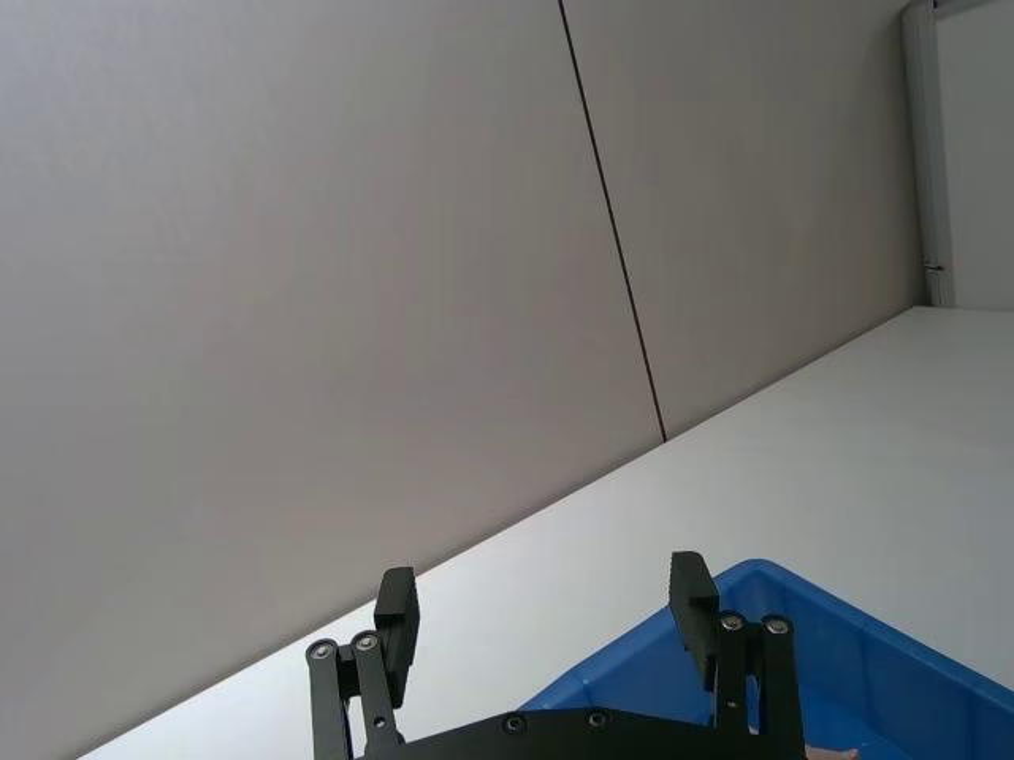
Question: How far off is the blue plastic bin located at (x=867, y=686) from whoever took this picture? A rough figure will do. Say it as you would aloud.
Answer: twenty-nine centimetres

